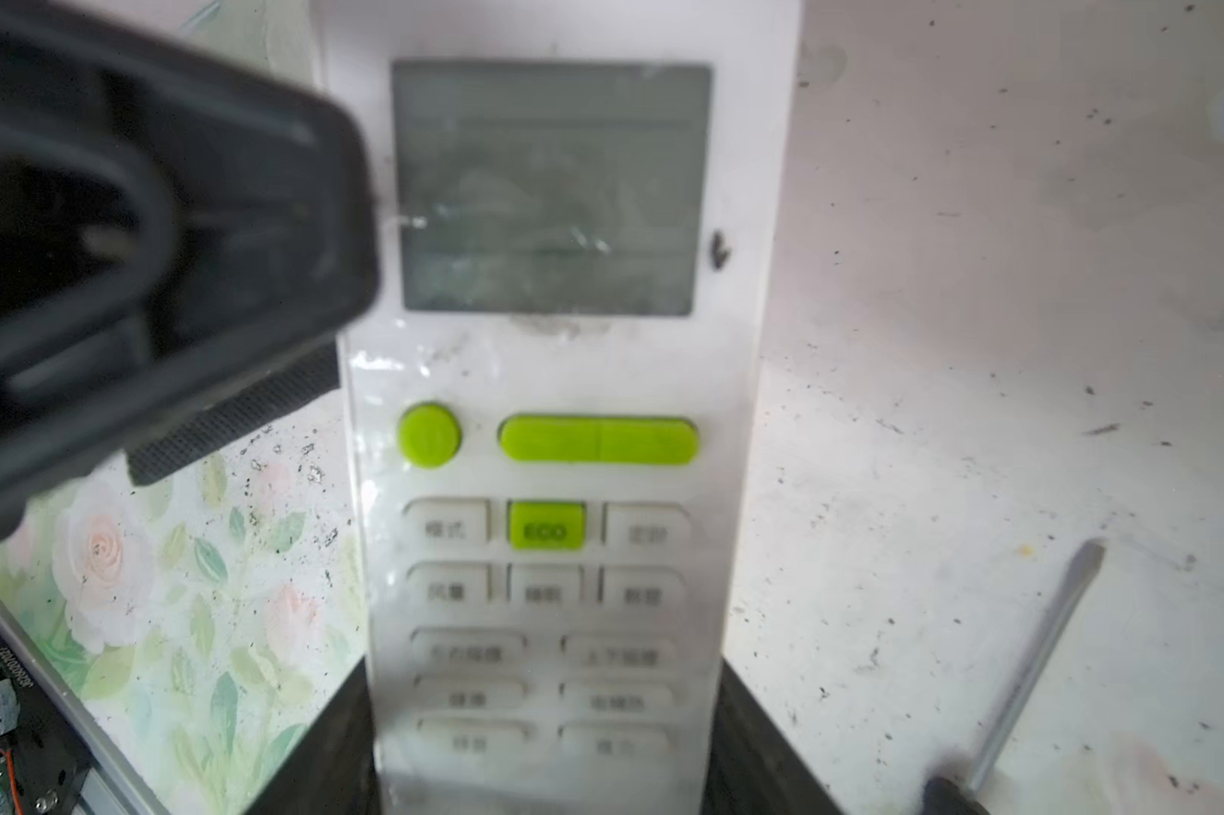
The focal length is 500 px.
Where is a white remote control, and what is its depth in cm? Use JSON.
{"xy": [559, 72], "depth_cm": 5.4}
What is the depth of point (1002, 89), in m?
0.208
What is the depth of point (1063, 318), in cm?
19.7
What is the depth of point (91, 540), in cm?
37.0
